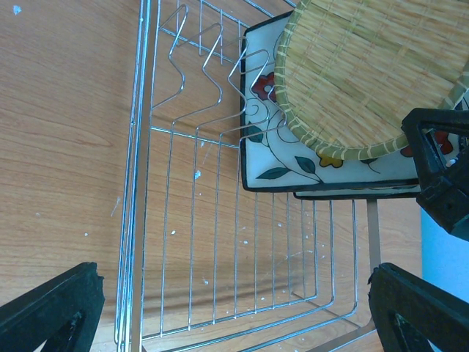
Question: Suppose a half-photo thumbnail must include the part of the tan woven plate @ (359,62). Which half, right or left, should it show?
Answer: right

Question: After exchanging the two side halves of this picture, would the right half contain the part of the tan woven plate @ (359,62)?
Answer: no

